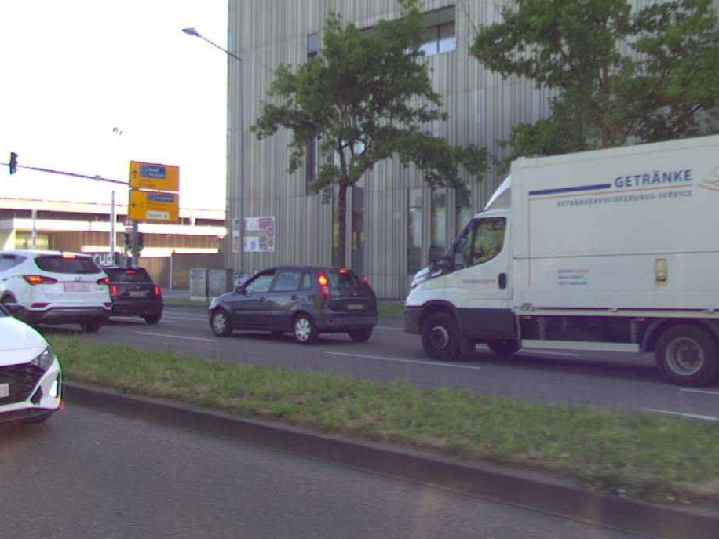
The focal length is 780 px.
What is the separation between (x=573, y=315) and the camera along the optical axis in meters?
10.1

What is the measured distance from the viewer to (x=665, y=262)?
9328 millimetres

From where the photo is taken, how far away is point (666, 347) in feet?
30.5

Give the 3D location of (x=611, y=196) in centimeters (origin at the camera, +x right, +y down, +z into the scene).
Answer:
(320, -90, 978)

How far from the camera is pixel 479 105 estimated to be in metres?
31.5

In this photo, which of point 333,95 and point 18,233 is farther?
point 18,233

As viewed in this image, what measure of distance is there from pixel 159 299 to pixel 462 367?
35.6 ft

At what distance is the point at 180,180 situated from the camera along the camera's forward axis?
39.1 metres

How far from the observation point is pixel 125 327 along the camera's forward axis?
20689 millimetres

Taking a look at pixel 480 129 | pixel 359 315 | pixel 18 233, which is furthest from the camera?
pixel 18 233

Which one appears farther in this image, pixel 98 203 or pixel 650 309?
pixel 98 203

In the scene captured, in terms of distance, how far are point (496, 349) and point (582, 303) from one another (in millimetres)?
3244

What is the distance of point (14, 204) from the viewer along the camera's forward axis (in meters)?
70.8

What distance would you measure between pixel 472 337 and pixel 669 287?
309 cm

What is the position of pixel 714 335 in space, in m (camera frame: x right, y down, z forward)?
(4.19, 0.75, 9.08)

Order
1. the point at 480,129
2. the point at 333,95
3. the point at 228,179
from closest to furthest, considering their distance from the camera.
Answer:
the point at 333,95
the point at 480,129
the point at 228,179

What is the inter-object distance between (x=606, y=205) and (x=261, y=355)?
6173 mm

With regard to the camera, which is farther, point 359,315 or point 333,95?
point 333,95

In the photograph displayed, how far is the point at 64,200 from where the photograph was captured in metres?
72.7

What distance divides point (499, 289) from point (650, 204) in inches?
98.6

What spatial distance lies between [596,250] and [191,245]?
65.1 meters

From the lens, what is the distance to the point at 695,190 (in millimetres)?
9035

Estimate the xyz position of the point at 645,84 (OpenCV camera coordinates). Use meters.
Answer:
(6.92, -4.34, 18.53)
